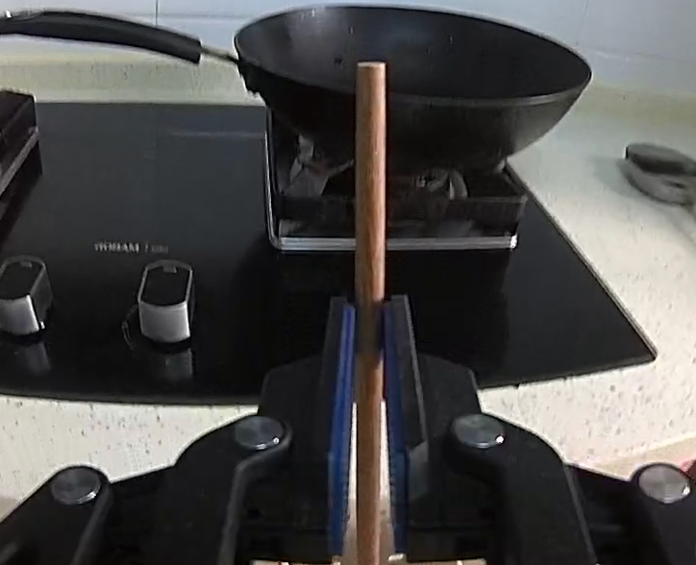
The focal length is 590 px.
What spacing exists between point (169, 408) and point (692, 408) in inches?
13.76

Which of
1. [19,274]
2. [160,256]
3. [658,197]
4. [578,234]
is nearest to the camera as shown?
[19,274]

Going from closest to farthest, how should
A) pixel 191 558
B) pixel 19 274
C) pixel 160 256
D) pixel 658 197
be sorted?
pixel 191 558 → pixel 19 274 → pixel 160 256 → pixel 658 197

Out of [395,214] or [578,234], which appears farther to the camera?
[578,234]

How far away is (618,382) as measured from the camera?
0.388 m

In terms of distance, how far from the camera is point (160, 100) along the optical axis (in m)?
0.681

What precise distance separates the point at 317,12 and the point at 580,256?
1.169 feet

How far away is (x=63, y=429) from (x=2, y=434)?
0.039 meters

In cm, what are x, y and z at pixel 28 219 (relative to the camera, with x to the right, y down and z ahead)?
(-27.5, -4.4, 45.5)

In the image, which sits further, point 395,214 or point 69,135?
point 69,135

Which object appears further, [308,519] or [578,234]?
[578,234]

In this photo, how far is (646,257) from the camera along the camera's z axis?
0.524m

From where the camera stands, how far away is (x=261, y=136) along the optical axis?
24.65 inches

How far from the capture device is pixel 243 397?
351 mm

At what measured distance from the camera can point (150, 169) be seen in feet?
1.792

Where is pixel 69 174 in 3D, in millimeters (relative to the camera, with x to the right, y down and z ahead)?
(-270, -95, 521)

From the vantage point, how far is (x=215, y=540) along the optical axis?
0.197 feet

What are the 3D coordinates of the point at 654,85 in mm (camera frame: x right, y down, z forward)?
(516, -314, 858)

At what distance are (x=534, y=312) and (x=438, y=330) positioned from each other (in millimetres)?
80

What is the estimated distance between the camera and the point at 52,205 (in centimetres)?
47.7

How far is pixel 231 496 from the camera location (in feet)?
0.223

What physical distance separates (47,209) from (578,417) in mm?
451

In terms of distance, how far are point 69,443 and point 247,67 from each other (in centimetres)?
29.1
